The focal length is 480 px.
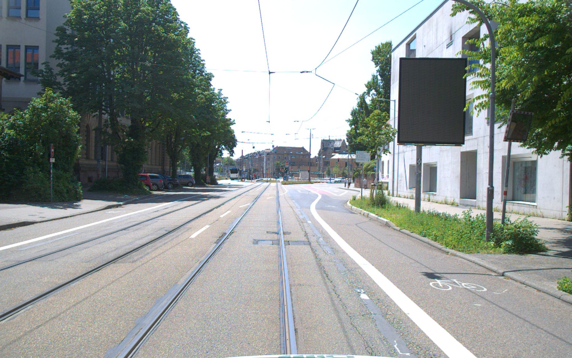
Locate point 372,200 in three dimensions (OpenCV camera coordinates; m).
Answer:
(4.21, 1.21, 24.87)

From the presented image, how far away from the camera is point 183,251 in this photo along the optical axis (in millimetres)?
9848

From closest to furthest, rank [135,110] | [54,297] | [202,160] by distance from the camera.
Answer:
[54,297]
[135,110]
[202,160]

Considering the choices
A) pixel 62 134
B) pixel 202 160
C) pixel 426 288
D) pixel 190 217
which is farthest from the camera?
pixel 202 160

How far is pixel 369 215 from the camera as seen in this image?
21.1 m

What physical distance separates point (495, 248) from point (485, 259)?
1345mm

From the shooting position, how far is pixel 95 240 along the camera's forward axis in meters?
11.5

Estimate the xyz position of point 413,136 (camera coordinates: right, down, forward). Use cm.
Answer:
(460, -141, 1805)

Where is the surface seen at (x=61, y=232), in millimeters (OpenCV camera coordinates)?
(-6354, 1500, 13351)

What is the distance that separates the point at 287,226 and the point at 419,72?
25.2 feet

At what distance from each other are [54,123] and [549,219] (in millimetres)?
23020

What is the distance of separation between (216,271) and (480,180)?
69.9 ft

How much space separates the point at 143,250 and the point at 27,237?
15.2 feet

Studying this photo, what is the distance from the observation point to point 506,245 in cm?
1096

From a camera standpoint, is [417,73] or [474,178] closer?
[417,73]

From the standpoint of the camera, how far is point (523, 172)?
22476 millimetres

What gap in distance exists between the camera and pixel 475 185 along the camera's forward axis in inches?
1104

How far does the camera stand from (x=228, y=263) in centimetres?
870

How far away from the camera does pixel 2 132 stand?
78.1 feet

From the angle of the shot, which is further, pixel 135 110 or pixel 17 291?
pixel 135 110

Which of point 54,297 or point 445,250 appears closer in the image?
point 54,297

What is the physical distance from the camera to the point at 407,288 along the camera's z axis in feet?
23.0

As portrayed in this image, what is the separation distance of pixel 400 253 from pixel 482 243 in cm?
195
